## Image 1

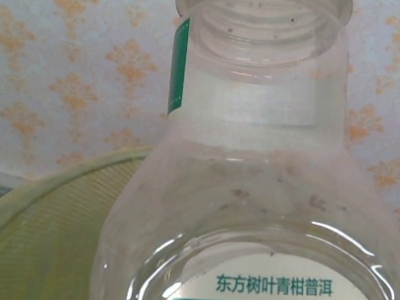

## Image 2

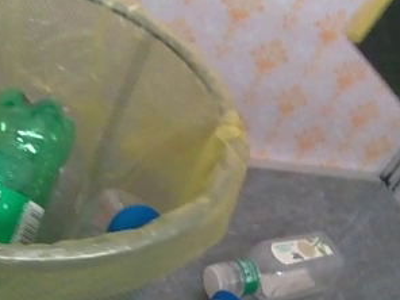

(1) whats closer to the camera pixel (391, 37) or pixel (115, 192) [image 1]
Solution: pixel (115, 192)
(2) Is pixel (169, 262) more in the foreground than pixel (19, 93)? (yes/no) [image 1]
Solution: yes
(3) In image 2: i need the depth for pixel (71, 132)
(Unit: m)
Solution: 0.356m
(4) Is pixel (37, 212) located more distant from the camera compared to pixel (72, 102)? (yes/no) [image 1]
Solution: no
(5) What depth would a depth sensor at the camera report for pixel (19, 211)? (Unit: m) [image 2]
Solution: 0.312m
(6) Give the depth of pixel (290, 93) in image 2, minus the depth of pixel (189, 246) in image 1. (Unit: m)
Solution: 0.726m
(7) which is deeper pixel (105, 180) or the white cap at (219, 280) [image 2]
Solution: the white cap at (219, 280)
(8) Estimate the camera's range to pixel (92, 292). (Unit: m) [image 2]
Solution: 0.245m
